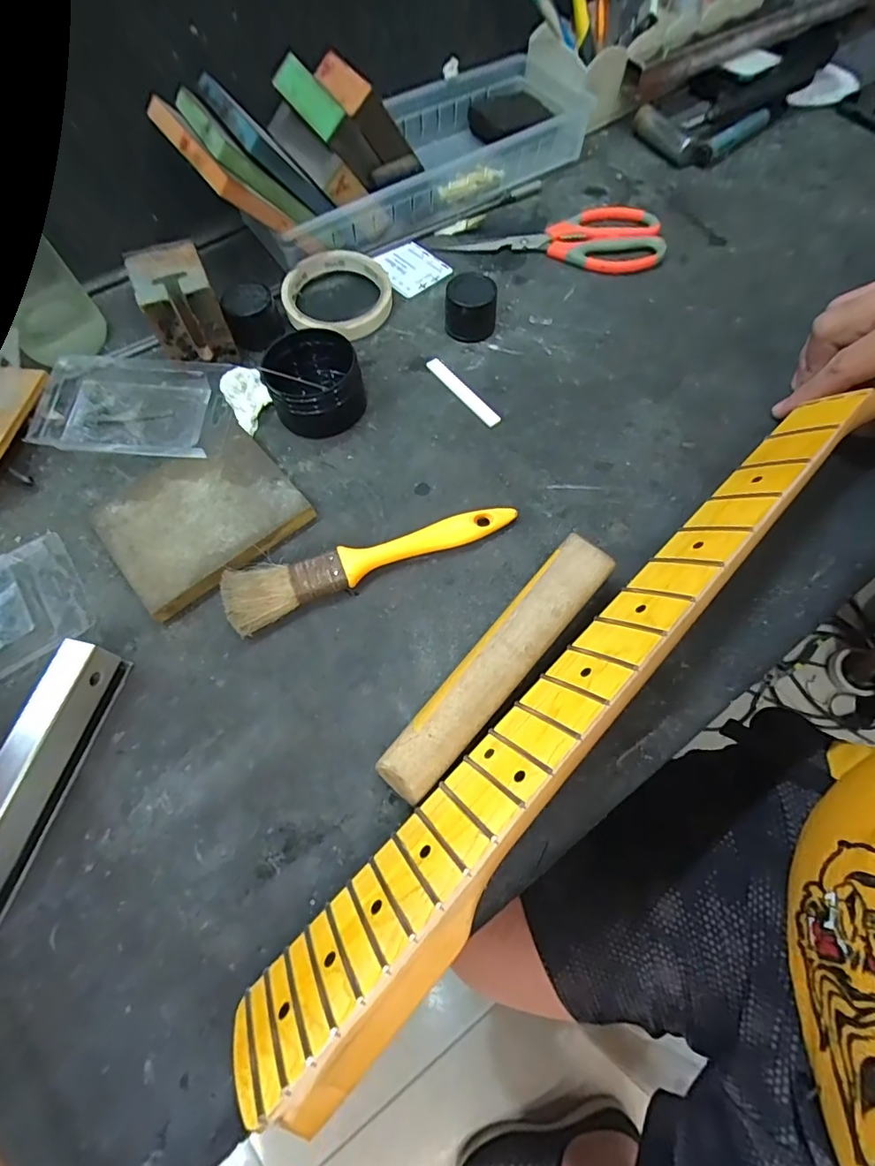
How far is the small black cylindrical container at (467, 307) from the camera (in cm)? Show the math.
Edge pixels: (471, 271), (471, 343)
Real size: about 5.8 cm
Apparent size = 343 - 271 = 72 px
Focal length: about 510 px
Distance = focal length * real size / apparent size = 510 * 5.8 / 72 = 41.1 cm
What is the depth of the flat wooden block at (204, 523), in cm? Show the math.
Edge pixels: (120, 574), (276, 464)
Real size: about 12.9 cm
Apparent size = sqrt((276 - 120)^2 + (574 - 464)^2) = 191 px
Distance = focal length * real size / apparent size = 510 * 12.9 / 191 = 34.4 cm
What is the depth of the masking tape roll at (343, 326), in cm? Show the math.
Edge pixels: (280, 294), (392, 294)
Real size: about 9.7 cm
Apparent size = 392 - 280 = 112 px
Distance = focal length * real size / apparent size = 510 * 9.7 / 112 = 44.2 cm
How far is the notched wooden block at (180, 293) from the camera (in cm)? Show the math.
Edge pixels: (155, 245), (203, 361)
Real size: about 9.5 cm
Apparent size = sqrt((203 - 155)^2 + (361 - 245)^2) = 126 px
Distance = focal length * real size / apparent size = 510 * 9.5 / 126 = 38.5 cm
